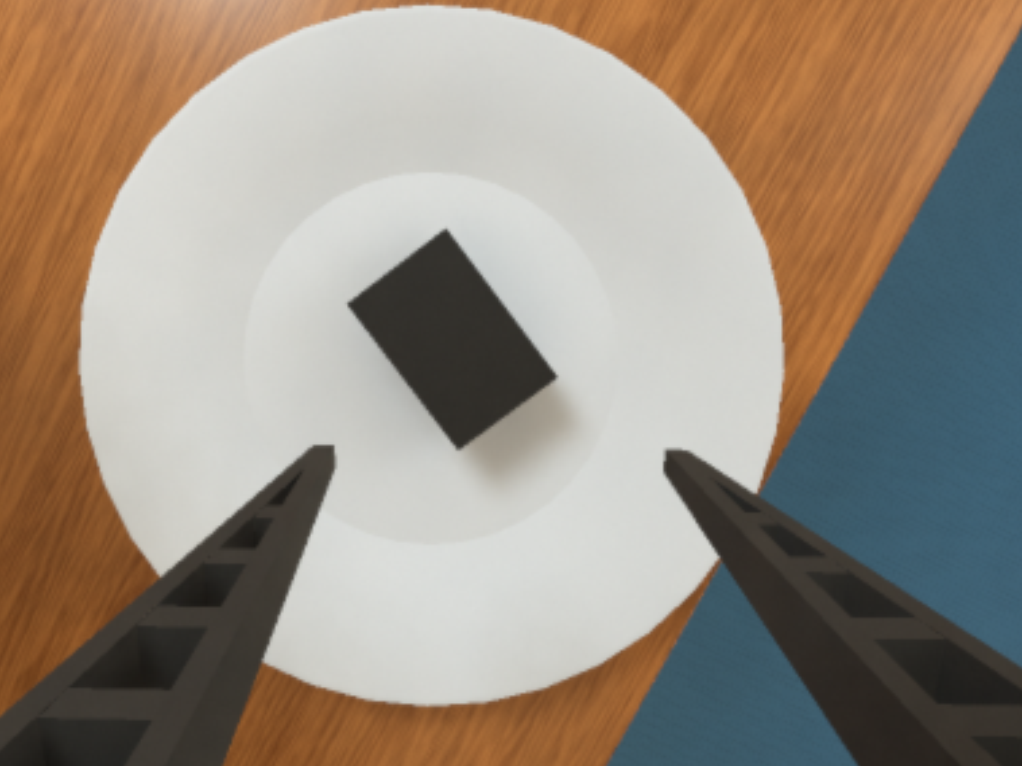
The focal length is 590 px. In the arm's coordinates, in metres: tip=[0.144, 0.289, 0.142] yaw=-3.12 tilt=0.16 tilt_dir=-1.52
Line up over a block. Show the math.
Block: pixel (451, 338)
Where the gripper would land: (479, 384)
Gap right in the image ≈ -0.011 m
Gap up in the image ≈ 0.016 m
Image right, in the arm's axes = (cos(yaw), sin(yaw)) = (cos(-3.12), sin(-3.12)) = (-1.000, -0.022)
Image up, in the arm's axes = (-sin(yaw), cos(yaw)) = (0.022, -1.000)
Move = gap right × image right + gap up × image up = -0.011 × (-1.000, -0.022) + 0.016 × (0.022, -1.000) = (0.011, -0.016) m
New position = tip + move = (0.144, 0.289) + (0.011, -0.016) = (0.155, 0.273) m
Distance to move = √(0.011² + (-0.016)²) = 0.019 m
Lined up before the move (within 0.02 m)? 0.019 < 0.02, so yes
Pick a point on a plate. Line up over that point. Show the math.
Plate: pixel (287, 365)
Where the gripper would land: (479, 384)
Gap right in the image ≈ -0.079 m
Gap up in the image ≈ 0.003 m
Image right, in the arm's axes = (cos(yaw), sin(yaw)) = (cos(-3.12), sin(-3.12)) = (-1.000, -0.022)
Image up, in the arm's axes = (-sin(yaw), cos(yaw)) = (0.022, -1.000)
Move = gap right × image right + gap up × image up = -0.079 × (-1.000, -0.022) + 0.003 × (0.022, -1.000) = (0.079, -0.001) m
New position = tip + move = (0.144, 0.289) + (0.079, -0.001) = (0.223, 0.288) m
Distance to move = √(0.079² + (-0.001)²) = 0.079 m
Lined up before the move (within 0.02 m)? 0.079 ≥ 0.02, so no
